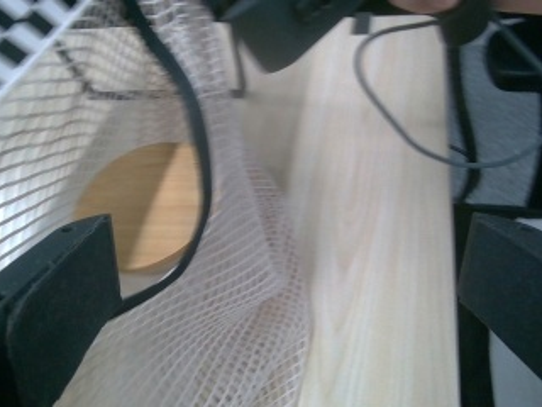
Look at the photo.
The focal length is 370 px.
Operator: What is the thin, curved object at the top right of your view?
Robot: It is a grey cable.
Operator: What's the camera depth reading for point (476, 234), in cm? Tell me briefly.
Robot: Around 9.1 centimeters.
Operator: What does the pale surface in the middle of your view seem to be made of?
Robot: It seems to be made of light wood or a wood-look laminate.
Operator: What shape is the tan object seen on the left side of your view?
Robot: Round and flat-looking
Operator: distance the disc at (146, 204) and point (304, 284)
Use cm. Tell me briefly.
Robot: ~14.2 centimeters
